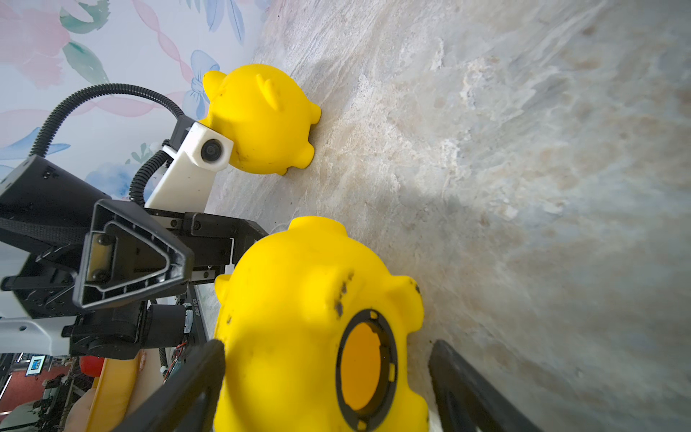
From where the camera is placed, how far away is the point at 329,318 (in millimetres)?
92

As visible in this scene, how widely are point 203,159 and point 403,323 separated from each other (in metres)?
0.198

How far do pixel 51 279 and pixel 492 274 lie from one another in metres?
0.359

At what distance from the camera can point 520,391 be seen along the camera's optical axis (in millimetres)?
108

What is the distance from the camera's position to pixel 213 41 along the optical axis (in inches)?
22.48

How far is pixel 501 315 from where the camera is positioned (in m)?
0.119

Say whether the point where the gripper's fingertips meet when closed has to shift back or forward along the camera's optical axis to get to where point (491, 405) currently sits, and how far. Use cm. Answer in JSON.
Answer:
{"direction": "back", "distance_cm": 3.3}

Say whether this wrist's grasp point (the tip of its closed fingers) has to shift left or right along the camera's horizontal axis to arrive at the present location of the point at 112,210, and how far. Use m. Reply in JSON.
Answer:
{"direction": "left", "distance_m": 0.136}

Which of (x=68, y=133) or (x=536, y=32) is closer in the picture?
(x=536, y=32)

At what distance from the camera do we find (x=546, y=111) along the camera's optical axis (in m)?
0.125

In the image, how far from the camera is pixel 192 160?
0.207 m

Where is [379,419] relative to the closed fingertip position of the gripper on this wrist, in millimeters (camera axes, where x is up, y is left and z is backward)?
(-25, -19, -1)

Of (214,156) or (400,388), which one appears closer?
(400,388)

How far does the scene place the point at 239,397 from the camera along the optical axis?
88mm

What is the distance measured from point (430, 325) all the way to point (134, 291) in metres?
0.174

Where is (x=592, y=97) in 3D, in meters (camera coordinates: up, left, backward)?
(0.052, -0.123, -0.113)

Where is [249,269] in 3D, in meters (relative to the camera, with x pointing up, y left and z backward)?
(-0.023, 0.038, -0.114)

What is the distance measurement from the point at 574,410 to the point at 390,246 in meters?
0.107

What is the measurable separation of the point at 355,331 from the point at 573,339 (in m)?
0.091

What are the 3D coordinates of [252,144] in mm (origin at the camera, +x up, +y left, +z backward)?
(64, 74, -233)

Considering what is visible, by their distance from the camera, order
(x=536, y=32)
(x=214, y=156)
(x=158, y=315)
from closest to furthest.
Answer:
(x=536, y=32), (x=214, y=156), (x=158, y=315)

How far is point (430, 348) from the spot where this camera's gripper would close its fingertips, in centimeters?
7.4

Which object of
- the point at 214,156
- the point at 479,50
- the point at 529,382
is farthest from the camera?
the point at 214,156

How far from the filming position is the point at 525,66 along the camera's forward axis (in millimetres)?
137

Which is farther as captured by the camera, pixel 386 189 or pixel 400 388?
pixel 386 189

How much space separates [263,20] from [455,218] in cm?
70.2

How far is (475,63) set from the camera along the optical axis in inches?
6.25
